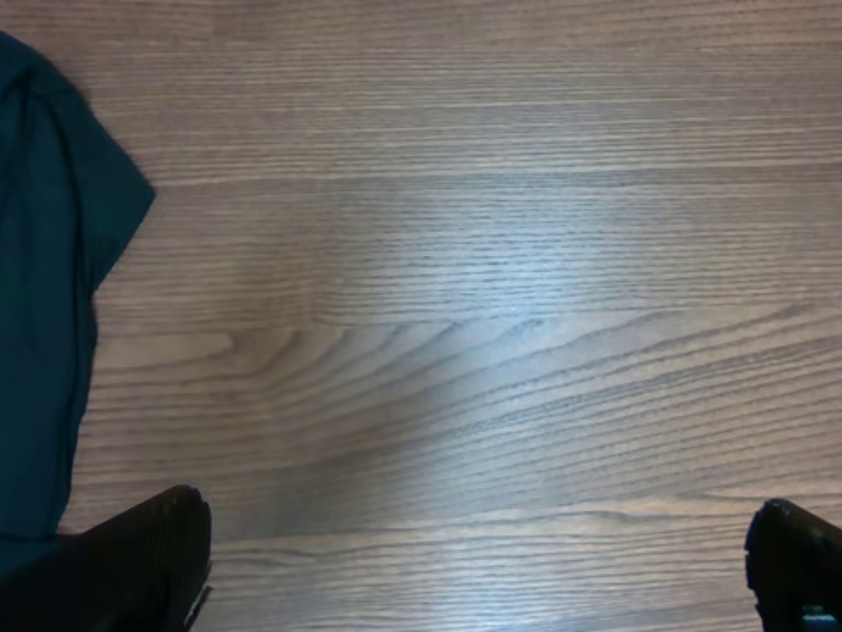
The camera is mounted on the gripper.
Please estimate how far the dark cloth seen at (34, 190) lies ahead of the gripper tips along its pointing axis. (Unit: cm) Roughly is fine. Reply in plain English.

Close to 23 centimetres.

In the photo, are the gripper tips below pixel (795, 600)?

No.

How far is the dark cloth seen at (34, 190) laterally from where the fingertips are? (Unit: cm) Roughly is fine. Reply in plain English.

Probably 24 centimetres left.

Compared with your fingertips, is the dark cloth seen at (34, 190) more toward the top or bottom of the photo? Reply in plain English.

The dark cloth seen at (34, 190) is nearer the top of the photo than the fingertips.

